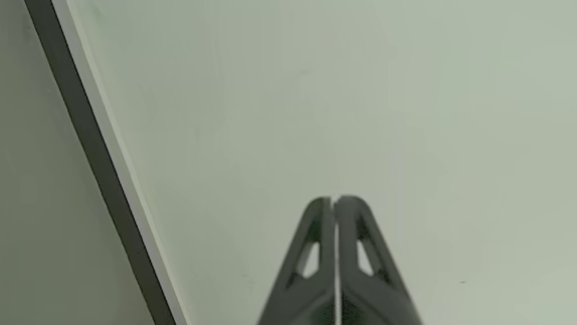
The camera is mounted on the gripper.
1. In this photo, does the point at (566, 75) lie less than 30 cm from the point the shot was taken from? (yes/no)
No.
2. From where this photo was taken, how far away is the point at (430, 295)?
Estimated at 85.0 cm.
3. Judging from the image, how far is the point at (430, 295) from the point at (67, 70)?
The distance is about 69.9 cm.
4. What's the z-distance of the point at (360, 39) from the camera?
About 67.2 cm.
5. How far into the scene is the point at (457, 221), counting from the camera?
Approximately 77.6 cm.
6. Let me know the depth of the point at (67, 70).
75.4 cm.
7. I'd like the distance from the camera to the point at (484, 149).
It's roughly 71.4 cm from the lens.
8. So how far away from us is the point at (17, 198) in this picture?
Estimated at 67.3 cm.
